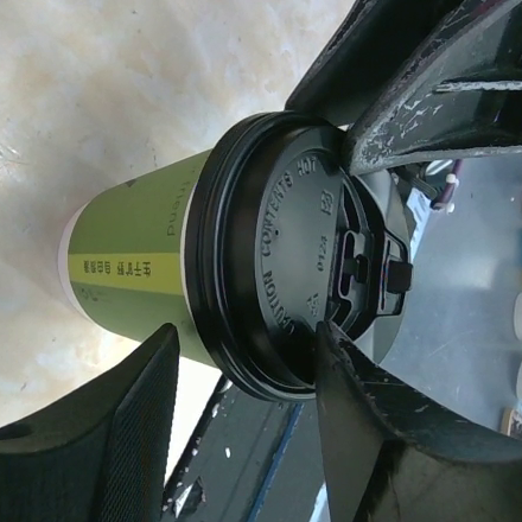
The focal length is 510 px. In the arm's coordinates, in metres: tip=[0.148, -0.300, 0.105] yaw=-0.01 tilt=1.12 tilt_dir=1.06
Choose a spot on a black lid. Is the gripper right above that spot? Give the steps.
Black lid: at (286, 247)
Going straight down, the gripper lands at: (244, 334)
Offset right in the image ~ 0.000 m
Offset up in the image ~ 0.024 m
Image right, in the arm's axes = (cos(yaw), sin(yaw)) = (cos(-0.01), sin(-0.01)) = (1.000, -0.010)
Image up, in the arm's axes = (-sin(yaw), cos(yaw)) = (0.010, 1.000)
Move = offset right * image right + offset up * image up = 0.000 * (1.000, -0.010) + 0.024 * (0.010, 1.000) = (0.000, 0.024) m
Target = tip + move = (0.148, -0.300) + (0.000, 0.024) = (0.148, -0.276) m
Length of the move = sqrt(0.000**2 + 0.024**2) = 0.024 m
Lined up (within 0.02 m)? 0.024 >= 0.02, so no
